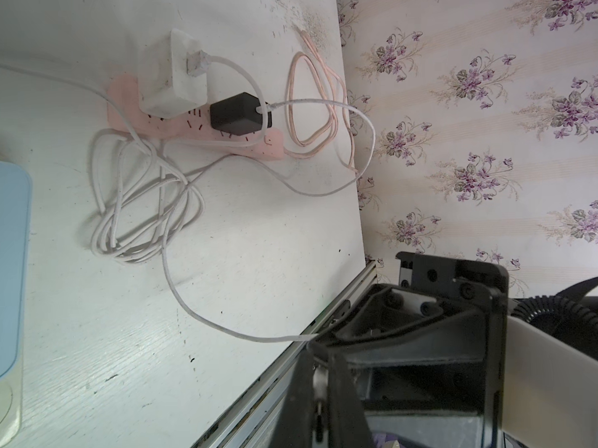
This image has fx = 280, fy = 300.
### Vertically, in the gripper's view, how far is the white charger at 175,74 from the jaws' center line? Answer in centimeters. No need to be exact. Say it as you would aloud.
Up seven centimetres.

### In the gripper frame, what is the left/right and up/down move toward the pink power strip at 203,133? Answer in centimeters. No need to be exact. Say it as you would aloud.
Left thirteen centimetres, up one centimetre.

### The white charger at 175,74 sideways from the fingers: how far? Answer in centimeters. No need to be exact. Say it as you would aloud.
Left twelve centimetres.

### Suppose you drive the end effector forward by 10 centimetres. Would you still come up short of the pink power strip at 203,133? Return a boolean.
True

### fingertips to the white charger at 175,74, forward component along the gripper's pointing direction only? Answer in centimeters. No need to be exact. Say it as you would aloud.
Eighteen centimetres.

